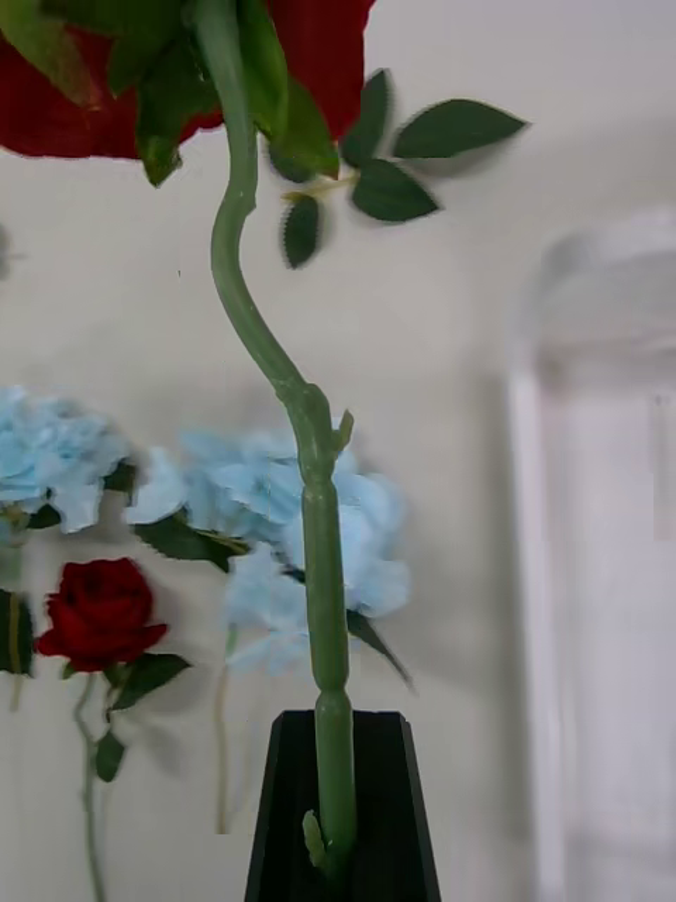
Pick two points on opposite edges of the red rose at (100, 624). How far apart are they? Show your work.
Physical size ~ 7.5 cm
Edge pixels: (94, 561), (104, 667)
Size in the image = sqrt((104 - 94)**2 + (667 - 561)**2) = 106 px
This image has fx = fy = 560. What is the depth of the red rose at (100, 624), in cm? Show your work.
Depth = focal length * physical size / size in the image = 560 * 7.5 / 106 = 39.6 cm
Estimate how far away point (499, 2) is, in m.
0.310
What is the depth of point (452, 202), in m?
0.325
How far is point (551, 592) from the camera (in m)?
0.304
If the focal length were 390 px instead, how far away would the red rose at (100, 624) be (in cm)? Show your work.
Depth = focal length * physical size / size in the image = 390 * 7.5 / 106 = 27.6 cm
